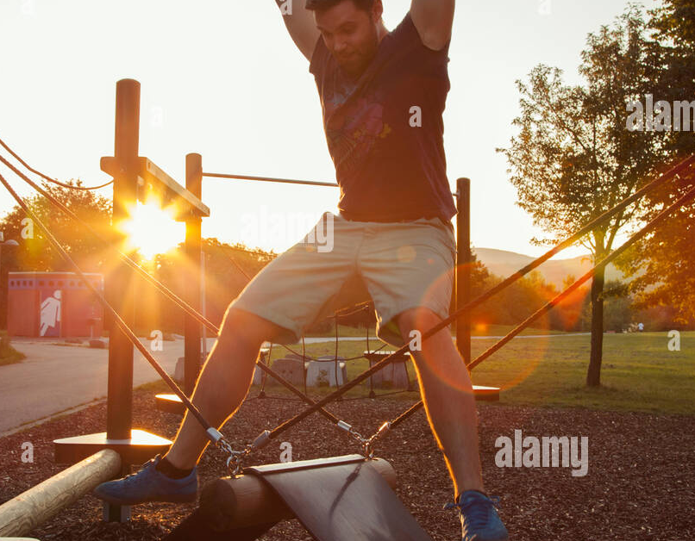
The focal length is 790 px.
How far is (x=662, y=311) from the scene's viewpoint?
58530 millimetres

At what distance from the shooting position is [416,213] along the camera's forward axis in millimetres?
2910

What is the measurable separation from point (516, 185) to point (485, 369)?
7.59 meters

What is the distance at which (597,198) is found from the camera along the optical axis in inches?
621

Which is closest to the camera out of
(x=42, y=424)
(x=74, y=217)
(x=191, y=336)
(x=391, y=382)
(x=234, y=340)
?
(x=234, y=340)

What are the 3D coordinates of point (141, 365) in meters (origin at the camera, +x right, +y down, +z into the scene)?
(-5.68, 2.63, 21.46)

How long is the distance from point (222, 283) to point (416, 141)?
19.7 meters

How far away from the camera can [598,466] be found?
25.1ft

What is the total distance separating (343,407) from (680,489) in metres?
6.04

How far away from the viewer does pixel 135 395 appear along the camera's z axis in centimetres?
1345

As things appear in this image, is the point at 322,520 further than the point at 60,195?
No

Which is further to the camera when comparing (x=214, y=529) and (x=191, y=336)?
(x=191, y=336)

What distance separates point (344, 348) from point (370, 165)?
29.1 metres

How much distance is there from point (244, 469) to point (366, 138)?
127 centimetres

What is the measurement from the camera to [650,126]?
14272mm

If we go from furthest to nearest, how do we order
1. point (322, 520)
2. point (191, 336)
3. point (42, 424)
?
point (42, 424), point (191, 336), point (322, 520)

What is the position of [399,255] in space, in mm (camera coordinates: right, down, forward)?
(183, -54, 2839)

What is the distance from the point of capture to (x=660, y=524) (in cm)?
556

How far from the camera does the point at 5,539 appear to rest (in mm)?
2950

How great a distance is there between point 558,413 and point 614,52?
820 centimetres

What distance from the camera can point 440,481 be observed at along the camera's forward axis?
6.68 meters

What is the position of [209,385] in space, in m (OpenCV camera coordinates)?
(-0.50, 0.42, 2.83)

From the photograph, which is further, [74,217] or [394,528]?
[74,217]
